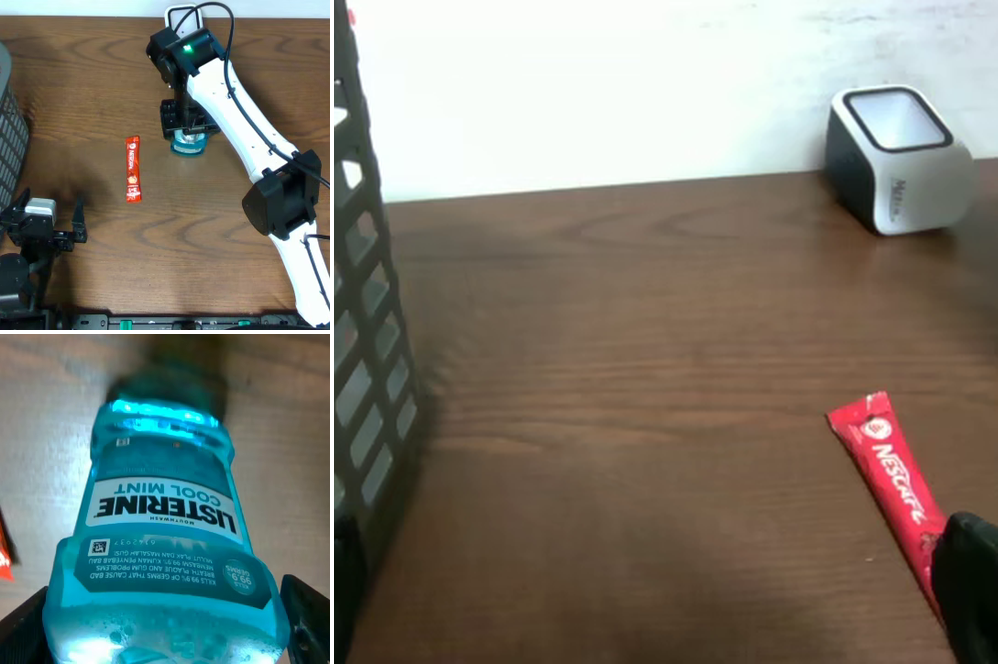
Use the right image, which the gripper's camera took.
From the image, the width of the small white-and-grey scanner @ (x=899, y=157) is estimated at 12.4 centimeters.
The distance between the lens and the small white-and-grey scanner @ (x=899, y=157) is 45.3 centimeters.
